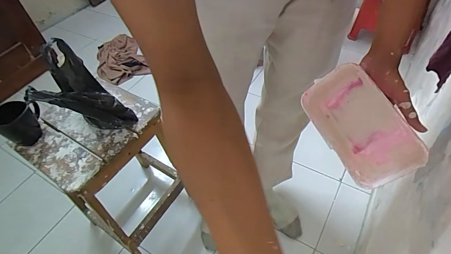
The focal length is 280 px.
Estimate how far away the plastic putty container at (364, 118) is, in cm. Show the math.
Edge pixels: (325, 75), (400, 177)
True span ≈ 20.9 cm
Apparent span = √((400 − 325)² + (177 − 75)²) = 127 px
Depth = focal length × true span / apparent span = 280 × 20.9 / 127 = 46.1 cm
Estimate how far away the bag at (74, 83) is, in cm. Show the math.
Edge pixels: (30, 87), (132, 126)
True span ≈ 25.6 cm
Apparent span = √((132 − 30)² + (126 − 87)²) = 109 px
Depth = focal length × true span / apparent span = 280 × 25.6 / 109 = 65.8 cm
